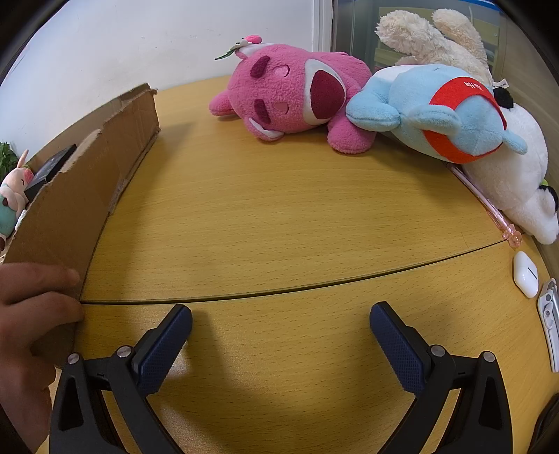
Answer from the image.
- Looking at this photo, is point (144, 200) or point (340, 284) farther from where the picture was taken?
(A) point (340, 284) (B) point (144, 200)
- (B)
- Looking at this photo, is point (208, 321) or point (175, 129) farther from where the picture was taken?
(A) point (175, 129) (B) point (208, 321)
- (A)
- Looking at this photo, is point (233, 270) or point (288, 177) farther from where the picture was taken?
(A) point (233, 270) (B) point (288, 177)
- (B)
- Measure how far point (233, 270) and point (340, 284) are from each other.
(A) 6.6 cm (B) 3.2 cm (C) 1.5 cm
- (A)
